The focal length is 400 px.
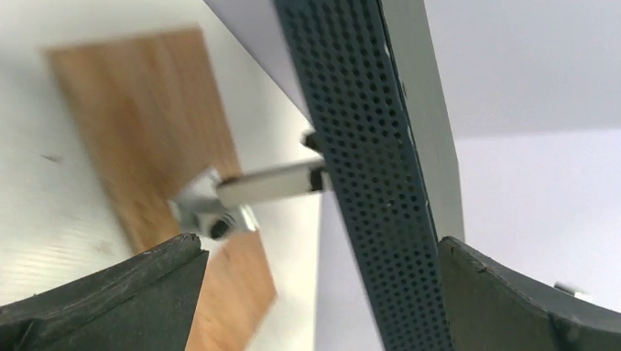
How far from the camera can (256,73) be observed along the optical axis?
0.687 metres

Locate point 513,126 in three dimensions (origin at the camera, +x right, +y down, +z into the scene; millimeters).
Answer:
(459, -111, 876)

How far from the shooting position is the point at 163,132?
17.71 inches

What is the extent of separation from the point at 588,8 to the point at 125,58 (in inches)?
23.88

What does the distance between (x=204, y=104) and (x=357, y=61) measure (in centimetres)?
40.3

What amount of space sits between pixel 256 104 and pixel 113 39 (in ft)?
0.977

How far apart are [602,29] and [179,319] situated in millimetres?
718

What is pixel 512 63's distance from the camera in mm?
669

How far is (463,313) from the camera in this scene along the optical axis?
11.5 cm

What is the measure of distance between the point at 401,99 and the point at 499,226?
81.0 centimetres

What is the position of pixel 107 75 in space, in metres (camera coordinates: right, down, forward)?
(-0.192, -0.095, 0.389)

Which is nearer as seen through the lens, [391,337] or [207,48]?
[391,337]

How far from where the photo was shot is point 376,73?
157 mm

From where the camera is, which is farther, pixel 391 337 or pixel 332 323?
pixel 332 323

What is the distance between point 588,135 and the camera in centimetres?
86.6

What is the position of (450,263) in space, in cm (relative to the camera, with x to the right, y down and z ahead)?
(4.7, 3.0, 12.9)

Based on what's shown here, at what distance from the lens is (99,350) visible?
0.084 m

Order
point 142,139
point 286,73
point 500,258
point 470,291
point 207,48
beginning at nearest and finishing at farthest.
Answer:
point 470,291
point 142,139
point 207,48
point 286,73
point 500,258

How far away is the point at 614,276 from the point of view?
0.761 metres

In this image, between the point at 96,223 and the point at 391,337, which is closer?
the point at 391,337

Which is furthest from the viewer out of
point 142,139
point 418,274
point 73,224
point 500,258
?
point 500,258

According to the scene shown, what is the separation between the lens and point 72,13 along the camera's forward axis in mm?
368

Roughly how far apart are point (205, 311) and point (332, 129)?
1.333ft
